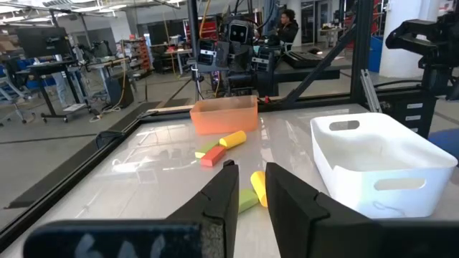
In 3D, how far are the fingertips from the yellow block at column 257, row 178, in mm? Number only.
246

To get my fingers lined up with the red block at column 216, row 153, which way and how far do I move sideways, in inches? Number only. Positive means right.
-1.6

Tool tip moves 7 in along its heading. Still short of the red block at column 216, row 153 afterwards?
Yes

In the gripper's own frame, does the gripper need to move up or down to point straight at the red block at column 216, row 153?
down

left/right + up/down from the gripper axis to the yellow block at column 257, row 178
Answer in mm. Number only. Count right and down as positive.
[27, 130]

